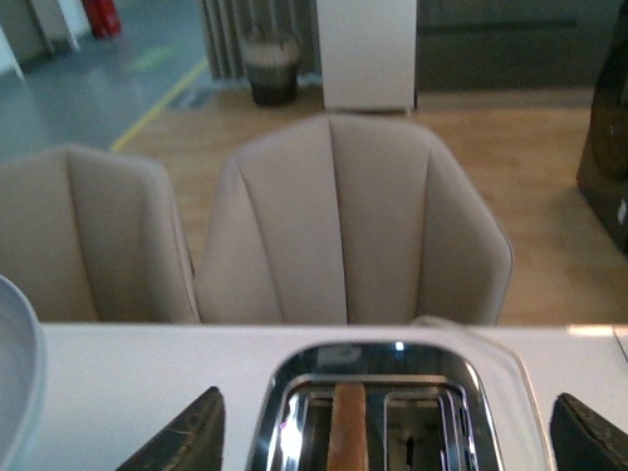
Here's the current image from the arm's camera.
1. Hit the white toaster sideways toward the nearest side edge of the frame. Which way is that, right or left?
right
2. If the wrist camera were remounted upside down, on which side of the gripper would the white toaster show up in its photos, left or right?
left
